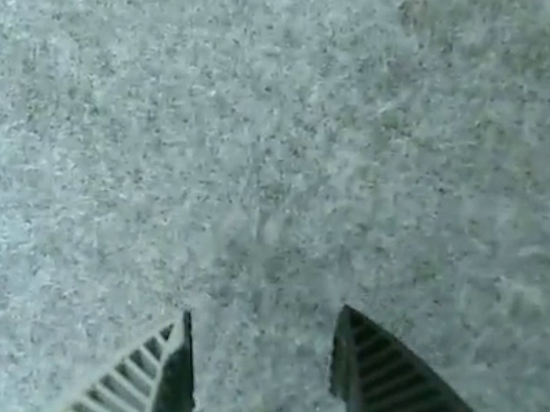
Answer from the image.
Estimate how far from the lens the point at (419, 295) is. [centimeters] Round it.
16 cm
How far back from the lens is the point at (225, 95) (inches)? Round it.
6 in
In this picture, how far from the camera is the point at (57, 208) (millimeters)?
160 mm
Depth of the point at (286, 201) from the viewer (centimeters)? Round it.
16 cm
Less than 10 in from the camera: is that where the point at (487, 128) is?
yes
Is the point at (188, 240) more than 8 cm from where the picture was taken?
yes
